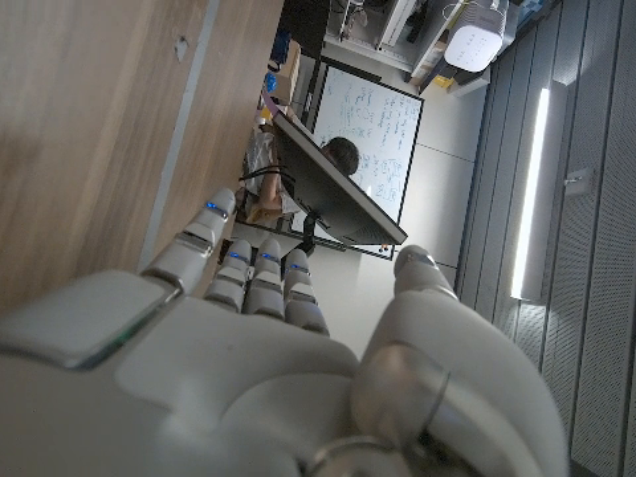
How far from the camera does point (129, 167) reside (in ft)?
0.611

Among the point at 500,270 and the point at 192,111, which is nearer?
the point at 192,111

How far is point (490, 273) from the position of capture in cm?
201.7

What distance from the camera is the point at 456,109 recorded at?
8.319ft

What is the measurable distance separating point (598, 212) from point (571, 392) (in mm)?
816

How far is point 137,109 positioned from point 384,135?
7.253 feet

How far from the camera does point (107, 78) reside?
15.2cm

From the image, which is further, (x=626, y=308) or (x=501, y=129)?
(x=501, y=129)

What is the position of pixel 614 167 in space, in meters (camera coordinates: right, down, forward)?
(1.441, -0.318, 1.383)

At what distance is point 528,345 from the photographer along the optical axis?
160.9cm

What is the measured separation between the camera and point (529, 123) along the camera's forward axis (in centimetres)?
201.6

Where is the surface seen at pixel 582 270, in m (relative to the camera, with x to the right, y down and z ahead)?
(1.318, 0.149, 1.412)

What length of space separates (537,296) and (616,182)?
0.633 metres

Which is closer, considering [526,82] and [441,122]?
[526,82]

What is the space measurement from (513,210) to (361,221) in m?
1.774

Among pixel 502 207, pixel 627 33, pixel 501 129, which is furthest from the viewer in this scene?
pixel 501 129

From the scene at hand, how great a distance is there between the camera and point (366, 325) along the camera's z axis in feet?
7.420

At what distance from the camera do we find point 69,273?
0.510 ft

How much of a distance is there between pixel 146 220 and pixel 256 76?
32.4 centimetres

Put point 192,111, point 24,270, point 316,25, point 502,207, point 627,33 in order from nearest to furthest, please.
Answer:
point 24,270
point 192,111
point 316,25
point 627,33
point 502,207

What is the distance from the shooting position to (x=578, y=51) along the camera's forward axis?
5.730ft

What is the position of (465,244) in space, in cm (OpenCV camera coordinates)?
(121.5, 4.6, 236.3)
